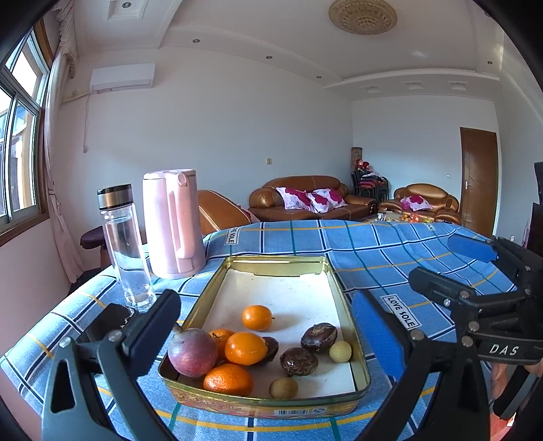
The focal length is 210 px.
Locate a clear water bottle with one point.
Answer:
(126, 245)

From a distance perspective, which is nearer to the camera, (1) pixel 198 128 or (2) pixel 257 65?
(1) pixel 198 128

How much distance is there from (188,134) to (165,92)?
2.166 feet

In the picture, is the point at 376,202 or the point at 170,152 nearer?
the point at 170,152

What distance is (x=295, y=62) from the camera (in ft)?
8.227

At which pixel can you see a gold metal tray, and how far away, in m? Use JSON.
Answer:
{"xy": [345, 313], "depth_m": 0.232}

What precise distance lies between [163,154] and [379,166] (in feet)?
13.498

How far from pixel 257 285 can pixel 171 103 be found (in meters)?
2.544

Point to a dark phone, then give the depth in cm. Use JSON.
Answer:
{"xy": [106, 320], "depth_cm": 24.4}

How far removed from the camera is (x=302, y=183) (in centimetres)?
313.2

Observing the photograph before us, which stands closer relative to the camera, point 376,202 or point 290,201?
point 290,201

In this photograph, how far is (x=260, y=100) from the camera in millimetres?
2674

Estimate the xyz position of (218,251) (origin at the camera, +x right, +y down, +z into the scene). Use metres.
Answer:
(-0.116, 0.050, 0.508)

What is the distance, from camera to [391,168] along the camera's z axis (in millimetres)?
3652

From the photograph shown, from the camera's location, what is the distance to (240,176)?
2.780 metres

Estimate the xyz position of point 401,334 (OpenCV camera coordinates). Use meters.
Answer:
(0.057, 0.043, 0.065)

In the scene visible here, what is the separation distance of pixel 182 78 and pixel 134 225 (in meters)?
2.644

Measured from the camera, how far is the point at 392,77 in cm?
238.4

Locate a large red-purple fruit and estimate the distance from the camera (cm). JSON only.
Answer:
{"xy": [192, 352], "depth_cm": 15.1}

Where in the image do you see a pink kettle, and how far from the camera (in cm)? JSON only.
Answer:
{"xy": [173, 223], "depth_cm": 37.2}

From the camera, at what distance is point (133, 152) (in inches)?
73.36

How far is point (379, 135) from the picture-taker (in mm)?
3673
